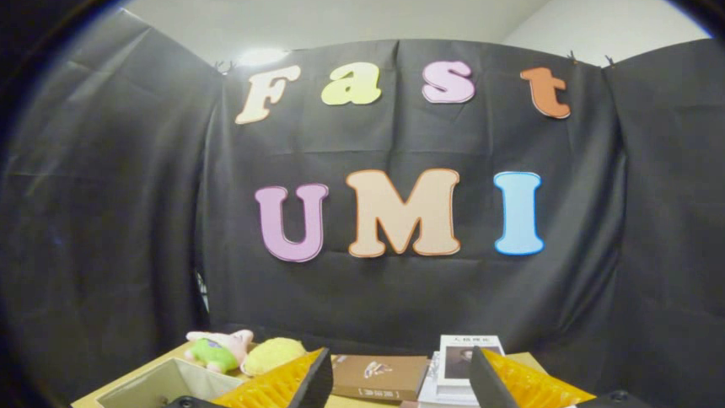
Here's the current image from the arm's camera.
Prompt: How far away does the spot at x=311, y=249 sit from the point where this was shot (inches)? Roughly is fine. Answer in JSON.
Response: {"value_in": 39}

Prompt: How far away does the spot at x=398, y=347 sit from the point where this was shot (inches)? Roughly is fine. Answer in JSON.
Response: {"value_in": 34}

Prompt: How far is the spot at x=626, y=225 from where the picture was taken (inches)? Roughly is fine. Answer in JSON.
Response: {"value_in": 26}

Prompt: Identify the one closer to the camera: the spot at x=225, y=124 or the spot at x=506, y=239. Answer in JSON.
Response: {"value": "spot at x=506, y=239"}

Prompt: Guess how far the spot at x=521, y=212 is from the lens. [inches] Roughly is fine. Answer in JSON.
Response: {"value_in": 32}

